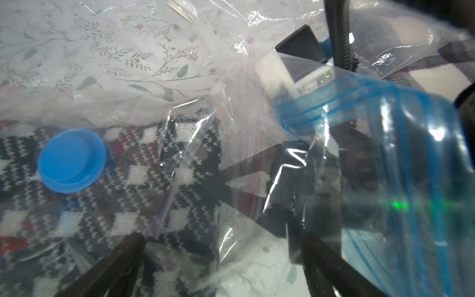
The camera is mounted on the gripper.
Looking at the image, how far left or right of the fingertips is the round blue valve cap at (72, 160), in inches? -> Left 4.8 in
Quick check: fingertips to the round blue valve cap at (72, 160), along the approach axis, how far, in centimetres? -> 5.0 cm
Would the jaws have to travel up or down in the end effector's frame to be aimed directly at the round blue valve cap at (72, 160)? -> Up
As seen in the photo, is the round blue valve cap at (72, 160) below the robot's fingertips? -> No
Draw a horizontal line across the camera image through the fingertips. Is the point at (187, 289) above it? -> No
